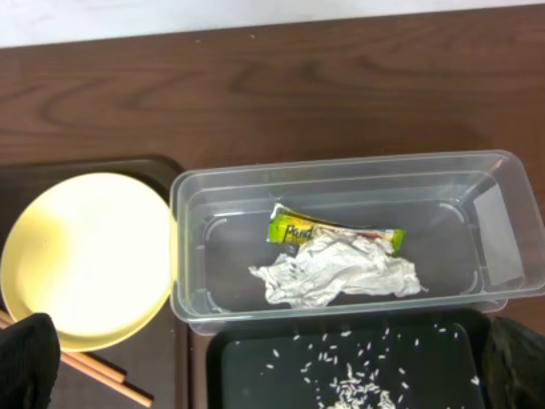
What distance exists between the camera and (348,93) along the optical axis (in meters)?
0.540

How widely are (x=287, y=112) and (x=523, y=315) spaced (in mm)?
340

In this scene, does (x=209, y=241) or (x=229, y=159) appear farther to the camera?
(x=229, y=159)

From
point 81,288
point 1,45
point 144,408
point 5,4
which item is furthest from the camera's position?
point 1,45

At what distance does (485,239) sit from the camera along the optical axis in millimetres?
450

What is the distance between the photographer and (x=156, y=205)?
473 mm

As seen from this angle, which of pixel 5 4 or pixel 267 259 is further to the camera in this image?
pixel 5 4

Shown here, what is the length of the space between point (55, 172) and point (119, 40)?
0.201m

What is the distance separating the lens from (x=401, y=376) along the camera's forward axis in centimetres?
42.3

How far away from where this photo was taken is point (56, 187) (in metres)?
0.470

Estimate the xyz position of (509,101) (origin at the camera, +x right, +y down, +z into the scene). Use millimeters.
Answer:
(296, -128, 538)

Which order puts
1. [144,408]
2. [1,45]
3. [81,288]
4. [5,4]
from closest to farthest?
[144,408], [81,288], [5,4], [1,45]

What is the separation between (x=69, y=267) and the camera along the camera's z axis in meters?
0.458

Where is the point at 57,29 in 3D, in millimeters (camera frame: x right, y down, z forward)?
(-278, -226, 547)

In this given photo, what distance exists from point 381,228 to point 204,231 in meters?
0.191

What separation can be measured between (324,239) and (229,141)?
16.8 cm

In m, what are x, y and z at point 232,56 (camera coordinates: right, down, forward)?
(-0.052, -0.193, 0.559)

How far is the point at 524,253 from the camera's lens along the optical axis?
0.384 meters

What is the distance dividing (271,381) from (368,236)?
0.564ft

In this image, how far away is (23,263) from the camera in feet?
1.488

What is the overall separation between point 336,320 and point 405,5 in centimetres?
42.1

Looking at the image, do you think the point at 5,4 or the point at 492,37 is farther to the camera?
the point at 492,37

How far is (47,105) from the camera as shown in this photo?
1.746 feet
